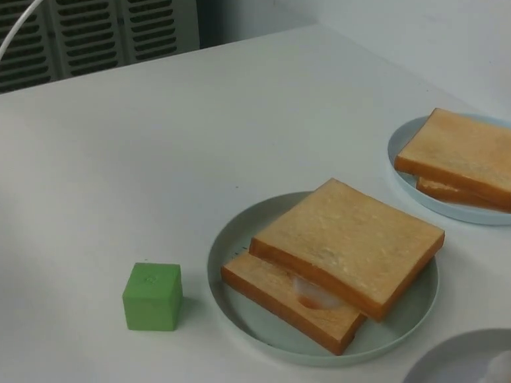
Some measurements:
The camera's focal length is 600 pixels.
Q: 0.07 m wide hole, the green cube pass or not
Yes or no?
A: yes
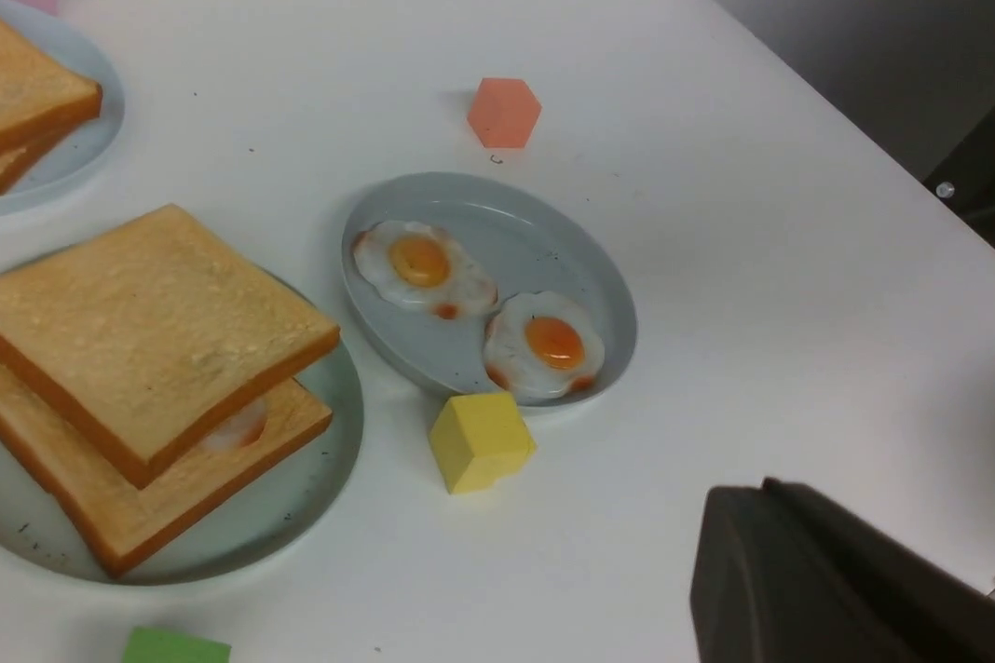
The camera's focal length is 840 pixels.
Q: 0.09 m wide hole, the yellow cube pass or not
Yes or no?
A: yes
